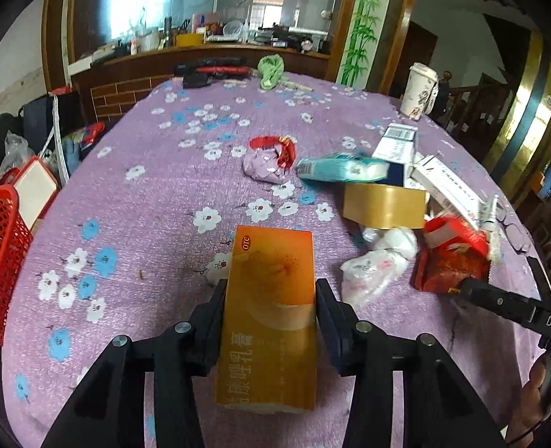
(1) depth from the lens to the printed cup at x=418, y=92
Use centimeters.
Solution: That's 46.0 centimeters.
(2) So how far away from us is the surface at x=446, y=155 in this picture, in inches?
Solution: It's about 15.3 inches away.
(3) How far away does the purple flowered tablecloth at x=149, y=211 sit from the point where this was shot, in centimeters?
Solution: About 17.0 centimeters from the camera.
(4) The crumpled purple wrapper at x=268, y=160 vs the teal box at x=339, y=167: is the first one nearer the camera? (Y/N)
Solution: N.
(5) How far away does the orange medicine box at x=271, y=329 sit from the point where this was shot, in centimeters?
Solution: 9.3 centimeters from the camera.
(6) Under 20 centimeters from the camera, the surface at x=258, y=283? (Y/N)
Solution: Y.
